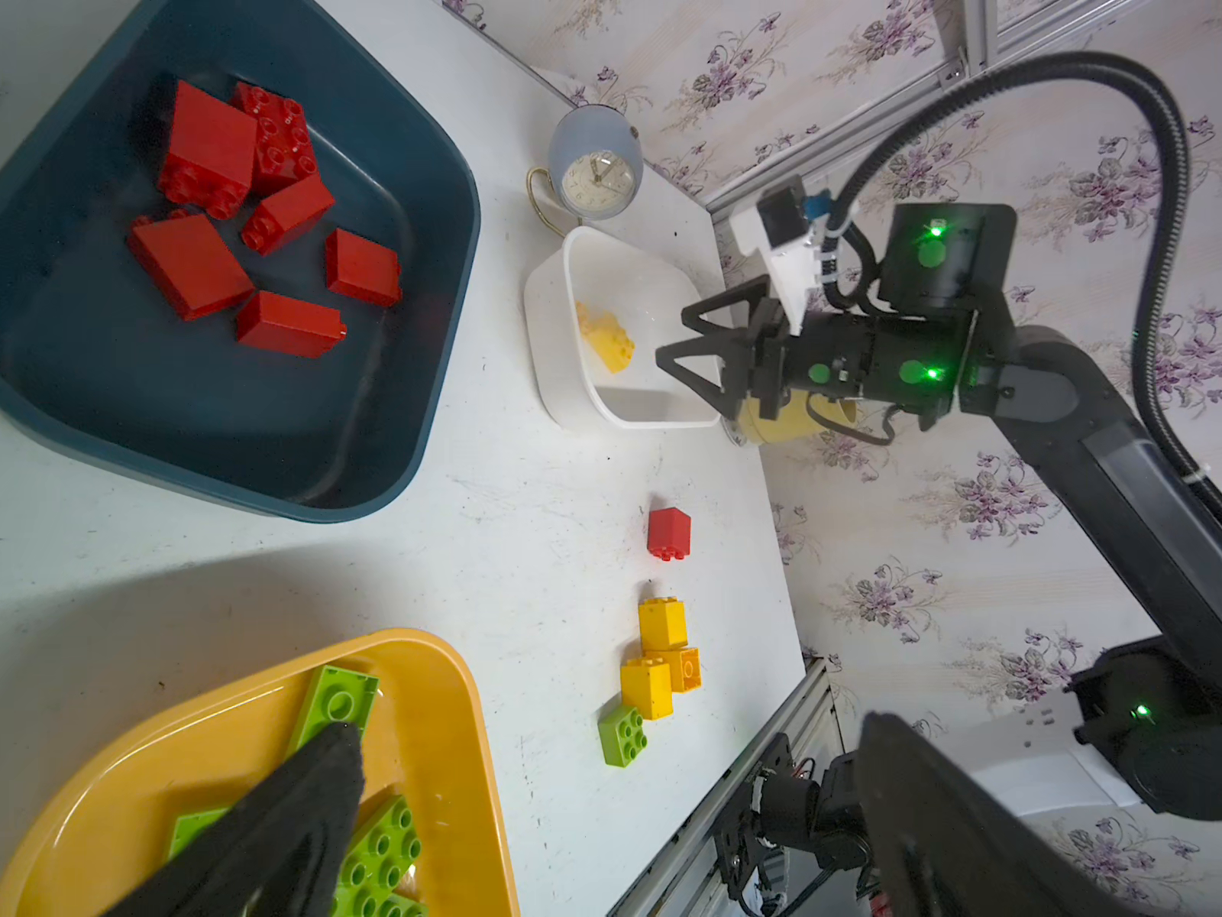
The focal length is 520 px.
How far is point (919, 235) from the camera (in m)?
0.33
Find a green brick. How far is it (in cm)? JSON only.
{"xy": [622, 727], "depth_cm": 41.2}
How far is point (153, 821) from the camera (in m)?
0.21
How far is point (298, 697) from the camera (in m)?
0.26
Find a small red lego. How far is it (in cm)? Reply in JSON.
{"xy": [362, 265], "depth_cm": 31.5}
